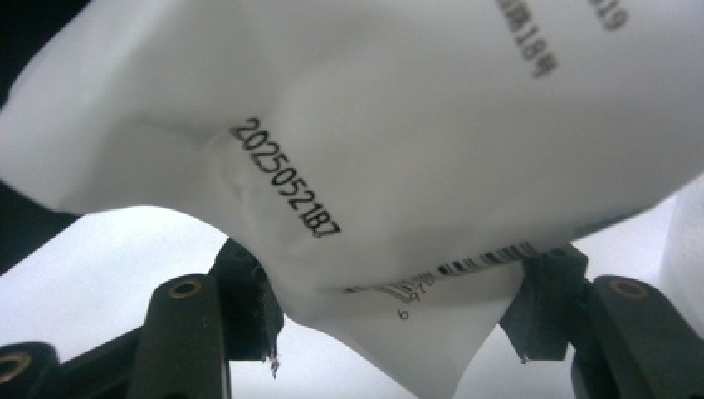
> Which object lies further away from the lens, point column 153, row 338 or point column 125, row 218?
point column 125, row 218
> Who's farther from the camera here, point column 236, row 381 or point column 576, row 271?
point column 236, row 381
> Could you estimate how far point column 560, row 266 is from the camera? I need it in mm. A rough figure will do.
about 69mm
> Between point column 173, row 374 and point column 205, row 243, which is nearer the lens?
point column 173, row 374
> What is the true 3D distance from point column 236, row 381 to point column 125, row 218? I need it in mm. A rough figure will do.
about 240mm
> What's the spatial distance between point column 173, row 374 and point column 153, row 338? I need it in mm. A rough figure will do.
about 9mm
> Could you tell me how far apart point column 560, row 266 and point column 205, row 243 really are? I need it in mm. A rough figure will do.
about 234mm
